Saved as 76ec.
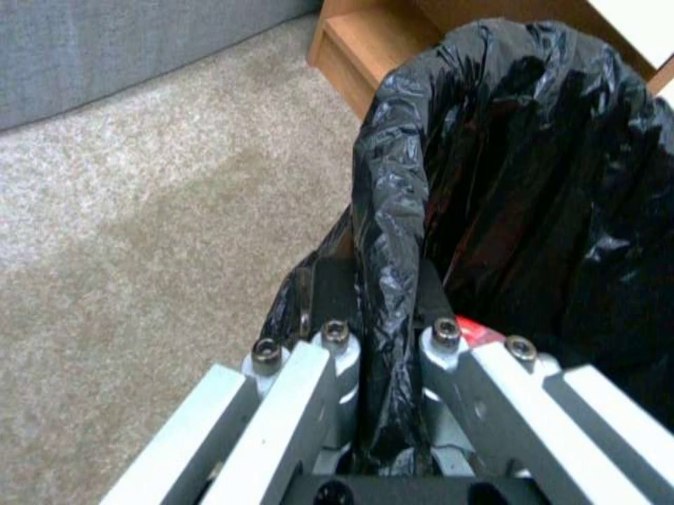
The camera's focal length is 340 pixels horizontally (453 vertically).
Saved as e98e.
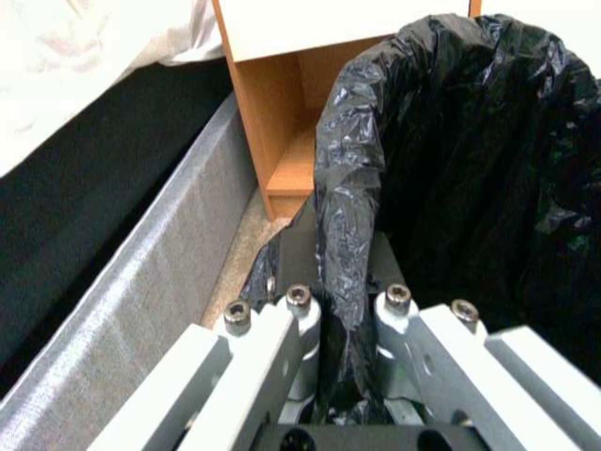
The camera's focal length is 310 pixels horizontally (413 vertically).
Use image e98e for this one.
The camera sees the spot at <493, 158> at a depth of 18 cm.
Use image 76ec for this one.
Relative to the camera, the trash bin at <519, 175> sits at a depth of 18 cm.
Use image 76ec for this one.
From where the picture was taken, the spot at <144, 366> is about 29 cm away.
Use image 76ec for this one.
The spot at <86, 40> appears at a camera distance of 32 cm.
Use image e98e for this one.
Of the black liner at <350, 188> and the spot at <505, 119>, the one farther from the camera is the spot at <505, 119>.
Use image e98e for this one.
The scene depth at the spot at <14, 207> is 31 cm.
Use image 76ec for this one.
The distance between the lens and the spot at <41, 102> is 32 cm.
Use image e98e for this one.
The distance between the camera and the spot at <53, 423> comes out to 31 cm.
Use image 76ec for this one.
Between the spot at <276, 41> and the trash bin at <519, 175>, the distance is 49 cm.
